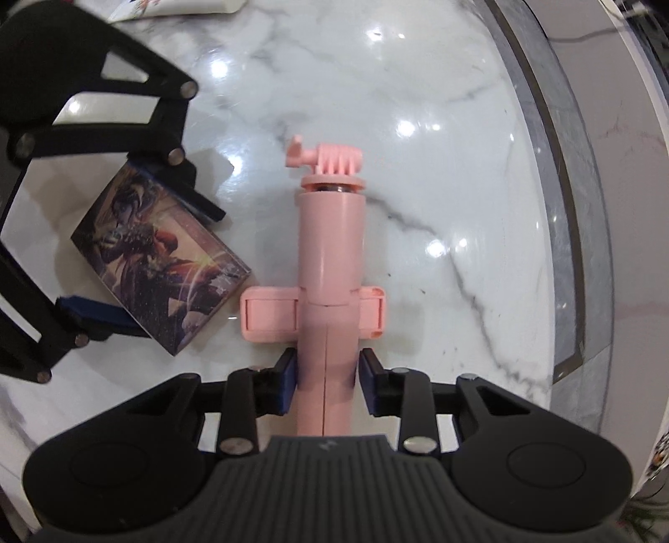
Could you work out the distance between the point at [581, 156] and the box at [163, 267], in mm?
1078 millimetres
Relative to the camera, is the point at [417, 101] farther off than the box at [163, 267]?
yes
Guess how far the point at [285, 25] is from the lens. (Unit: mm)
155 millimetres
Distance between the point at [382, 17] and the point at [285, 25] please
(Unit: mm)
72 millimetres
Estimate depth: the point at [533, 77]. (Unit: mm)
627 millimetres
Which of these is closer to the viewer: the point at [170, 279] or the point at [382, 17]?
the point at [170, 279]
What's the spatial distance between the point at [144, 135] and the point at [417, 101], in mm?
162 millimetres
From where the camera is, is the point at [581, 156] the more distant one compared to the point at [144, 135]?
yes
